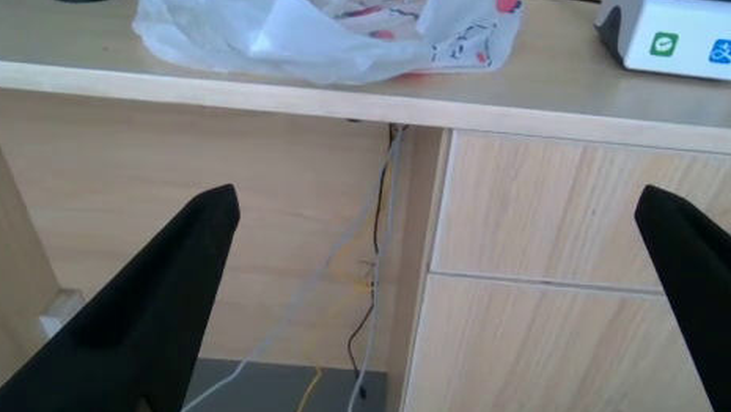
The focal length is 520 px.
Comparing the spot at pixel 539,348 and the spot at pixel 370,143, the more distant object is the spot at pixel 370,143.
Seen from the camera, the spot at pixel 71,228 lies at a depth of 103.4 cm.
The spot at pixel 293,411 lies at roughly 109.7 cm from the camera.
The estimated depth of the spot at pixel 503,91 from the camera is 34.2 cm.
